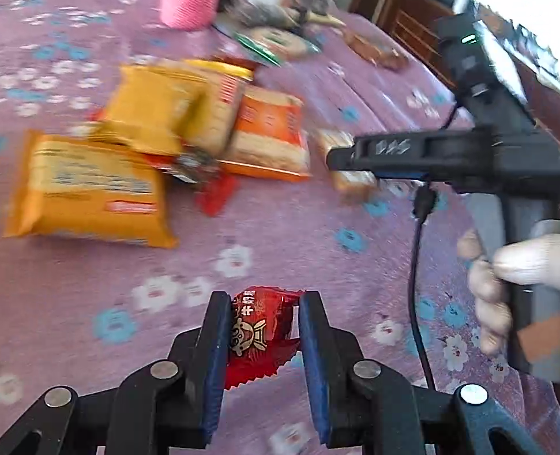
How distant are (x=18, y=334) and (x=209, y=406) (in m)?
0.141

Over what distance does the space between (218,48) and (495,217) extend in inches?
14.50

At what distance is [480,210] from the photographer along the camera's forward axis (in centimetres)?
18.4

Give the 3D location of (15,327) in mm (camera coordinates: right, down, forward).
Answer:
(-138, 55, 144)

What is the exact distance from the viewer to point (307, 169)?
0.875 ft

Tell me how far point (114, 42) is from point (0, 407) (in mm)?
372

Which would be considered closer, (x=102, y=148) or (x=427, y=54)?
(x=102, y=148)

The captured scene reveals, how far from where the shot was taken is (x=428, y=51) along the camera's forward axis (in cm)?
107.1

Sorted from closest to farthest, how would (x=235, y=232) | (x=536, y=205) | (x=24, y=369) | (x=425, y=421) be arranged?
(x=425, y=421)
(x=24, y=369)
(x=536, y=205)
(x=235, y=232)

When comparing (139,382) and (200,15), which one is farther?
(200,15)

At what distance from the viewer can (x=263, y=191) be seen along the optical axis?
25.9cm

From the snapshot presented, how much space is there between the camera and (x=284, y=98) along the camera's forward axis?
320 mm

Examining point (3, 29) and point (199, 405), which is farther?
point (3, 29)

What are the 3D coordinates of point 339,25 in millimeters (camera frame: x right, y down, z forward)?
(115, -376, 583)

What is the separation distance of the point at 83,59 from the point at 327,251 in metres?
0.316

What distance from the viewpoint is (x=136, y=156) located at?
21.6 centimetres

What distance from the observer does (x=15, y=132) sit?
227 mm

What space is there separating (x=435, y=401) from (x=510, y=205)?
14.0 cm

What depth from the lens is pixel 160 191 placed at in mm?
211

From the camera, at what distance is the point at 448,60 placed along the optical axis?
0.178 m

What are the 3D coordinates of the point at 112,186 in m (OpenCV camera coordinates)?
(-0.098, -0.023, 0.192)

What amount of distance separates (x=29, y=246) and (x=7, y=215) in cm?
3.3

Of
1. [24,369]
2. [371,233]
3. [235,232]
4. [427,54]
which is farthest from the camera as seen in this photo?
[427,54]
